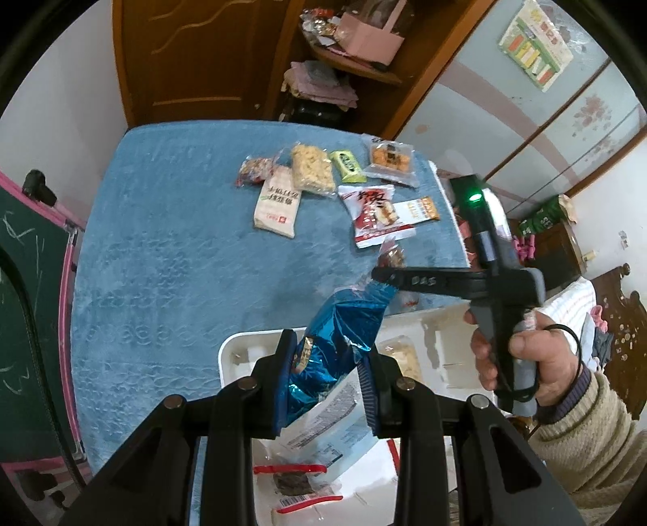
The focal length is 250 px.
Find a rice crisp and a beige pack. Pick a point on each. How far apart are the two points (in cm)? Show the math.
Rice crisp: pixel (311, 173), depth: about 34.5 cm
Beige pack: pixel (279, 206), depth: about 33.6 cm
Gap in the image plane: about 6.9 cm
Depth gap = 34.5 - 33.6 = 0.9 cm
Total distance = sqrt(gap in the image plane^2 + depth gap^2) = sqrt(6.9^2 + 0.9^2) = 7.0 cm
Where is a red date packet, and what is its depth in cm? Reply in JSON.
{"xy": [375, 214], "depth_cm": 34.4}
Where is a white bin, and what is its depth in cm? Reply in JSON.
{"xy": [242, 340], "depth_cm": 21.2}
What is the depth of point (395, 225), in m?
0.346
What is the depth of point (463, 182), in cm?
16.8
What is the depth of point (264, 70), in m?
0.951
